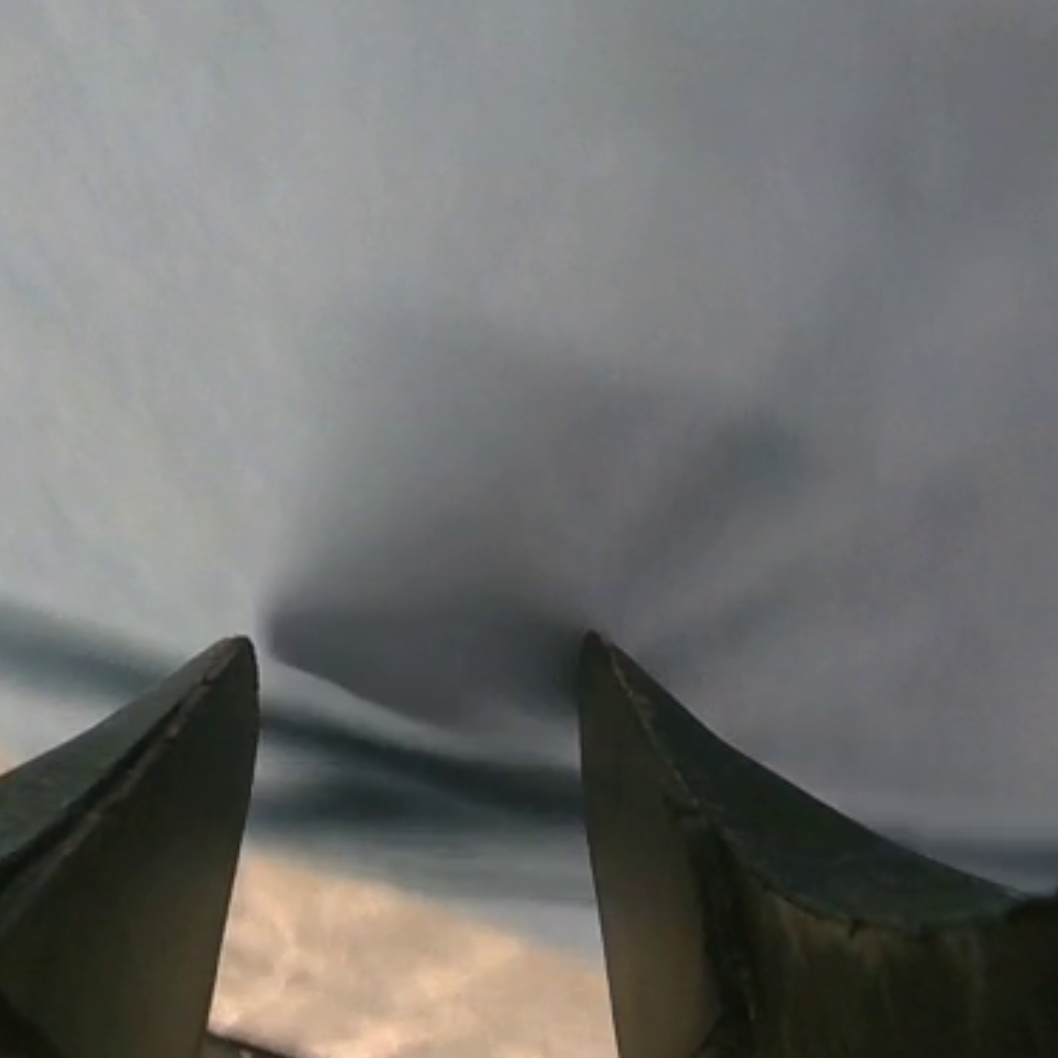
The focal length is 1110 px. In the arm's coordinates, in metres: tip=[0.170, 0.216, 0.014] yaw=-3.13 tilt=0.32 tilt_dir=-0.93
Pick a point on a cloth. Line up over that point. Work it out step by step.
Cloth: pixel (410, 269)
Going straight down, the gripper lands at: (424, 642)
Error right in the image ~ 0.000 m
Error up in the image ~ 0.054 m
Image right, in the arm's axes = (cos(yaw), sin(yaw)) = (cos(-3.13), sin(-3.13)) = (-1.000, -0.012)
Image up, in the arm's axes = (-sin(yaw), cos(yaw)) = (0.012, -1.000)
Move = error right * image right + error up * image up = 0.000 * (-1.000, -0.012) + 0.054 * (0.012, -1.000) = (0.001, -0.054) m
Goal = tip + move = (0.170, 0.216) + (0.001, -0.054) = (0.171, 0.162) m
Distance to move = sqrt(0.001**2 + (-0.054)**2) = 0.054 m
Lined up before moving (within 0.02 m)? 0.054 >= 0.02, so no
